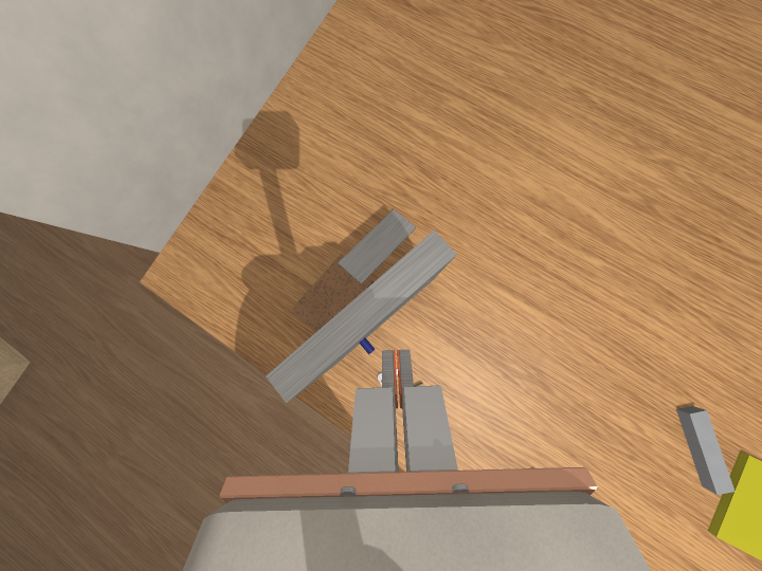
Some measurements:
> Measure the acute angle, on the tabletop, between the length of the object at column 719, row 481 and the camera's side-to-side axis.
~77 degrees
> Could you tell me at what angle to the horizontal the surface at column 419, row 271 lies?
~0 degrees
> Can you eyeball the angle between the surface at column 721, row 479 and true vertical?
~90 degrees
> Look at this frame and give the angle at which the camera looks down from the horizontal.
~83 degrees
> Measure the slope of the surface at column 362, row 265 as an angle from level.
~15 degrees
